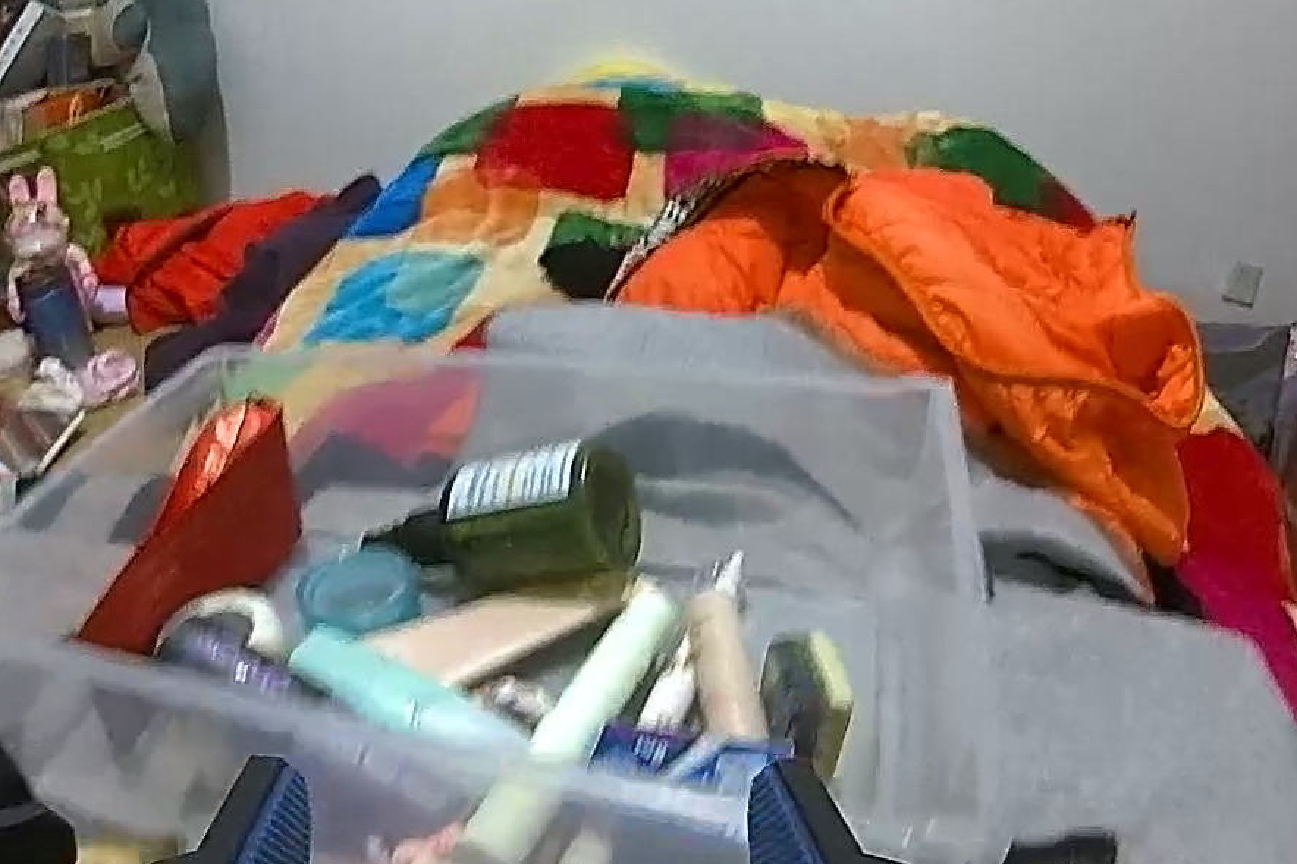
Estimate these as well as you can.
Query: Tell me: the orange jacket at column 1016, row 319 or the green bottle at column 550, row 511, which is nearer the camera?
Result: green bottle
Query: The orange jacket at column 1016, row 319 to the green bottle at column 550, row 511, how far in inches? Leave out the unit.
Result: 13
